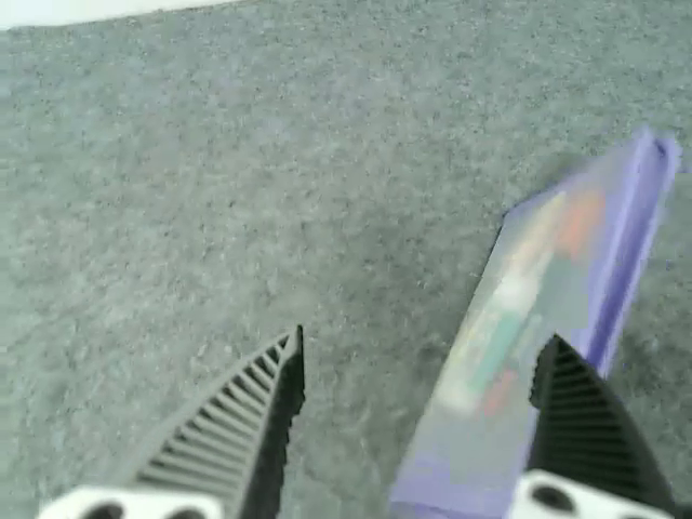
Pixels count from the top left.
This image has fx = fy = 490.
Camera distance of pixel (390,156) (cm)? 36.7
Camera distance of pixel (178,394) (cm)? 29.1
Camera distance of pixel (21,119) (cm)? 35.6
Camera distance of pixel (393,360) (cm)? 30.7
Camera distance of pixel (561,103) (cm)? 39.8
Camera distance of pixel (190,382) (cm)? 29.4
